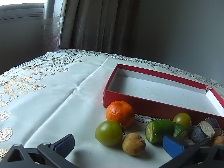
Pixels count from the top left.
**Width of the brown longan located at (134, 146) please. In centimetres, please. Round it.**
Around 3 centimetres

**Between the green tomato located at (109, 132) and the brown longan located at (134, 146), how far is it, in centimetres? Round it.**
Around 3 centimetres

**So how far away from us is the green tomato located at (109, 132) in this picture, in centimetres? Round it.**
Around 16 centimetres

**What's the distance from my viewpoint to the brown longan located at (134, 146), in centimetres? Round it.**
Around 15 centimetres

